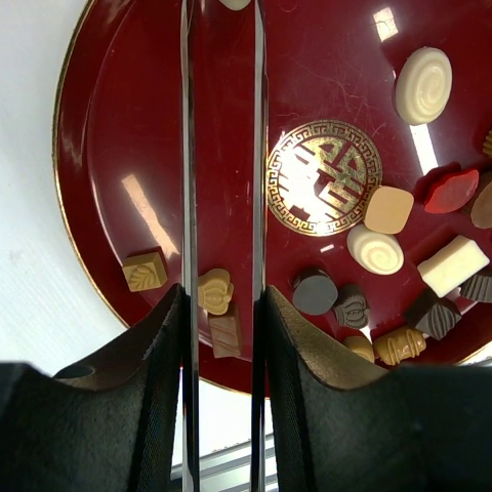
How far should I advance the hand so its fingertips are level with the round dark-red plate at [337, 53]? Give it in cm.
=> 13.4 cm
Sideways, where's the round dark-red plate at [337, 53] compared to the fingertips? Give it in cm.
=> Right: 6.0 cm
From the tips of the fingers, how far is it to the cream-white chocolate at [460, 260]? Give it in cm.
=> 16.8 cm
